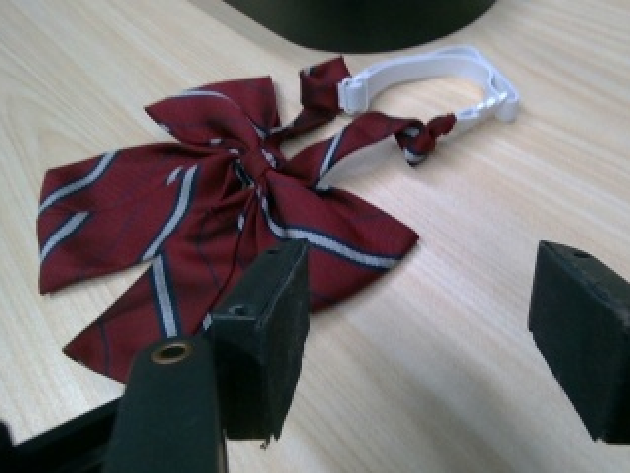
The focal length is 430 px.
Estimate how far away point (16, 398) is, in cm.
14.3
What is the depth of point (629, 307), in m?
0.070
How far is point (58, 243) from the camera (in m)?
0.168
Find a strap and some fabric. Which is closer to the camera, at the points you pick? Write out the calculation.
Strap: pixel (458, 60), depth ≈ 19.7 cm
Fabric: pixel (185, 203), depth ≈ 17.4 cm
Depths: 17.4 < 19.7
Closer: fabric
